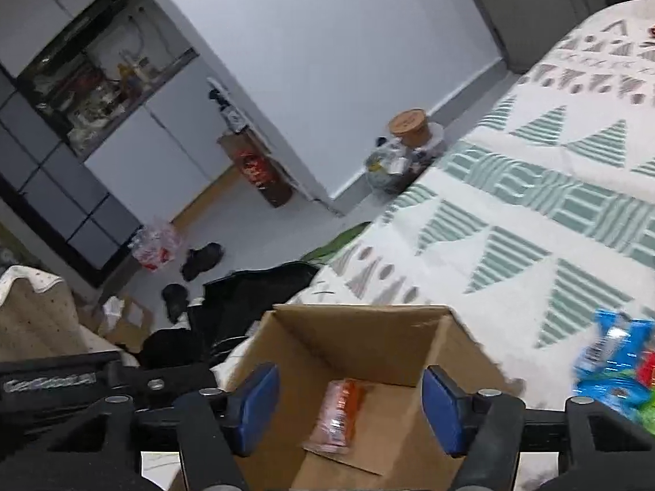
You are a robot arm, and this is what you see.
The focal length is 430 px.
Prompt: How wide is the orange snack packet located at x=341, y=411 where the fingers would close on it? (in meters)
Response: 0.028 meters

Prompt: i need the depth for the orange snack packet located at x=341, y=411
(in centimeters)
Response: 30.6 centimeters

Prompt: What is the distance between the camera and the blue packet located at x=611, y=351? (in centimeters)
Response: 21.3 centimeters

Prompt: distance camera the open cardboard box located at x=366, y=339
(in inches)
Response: 11.0 inches

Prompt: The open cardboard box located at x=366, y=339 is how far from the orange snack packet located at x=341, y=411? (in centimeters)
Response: 6.7 centimeters

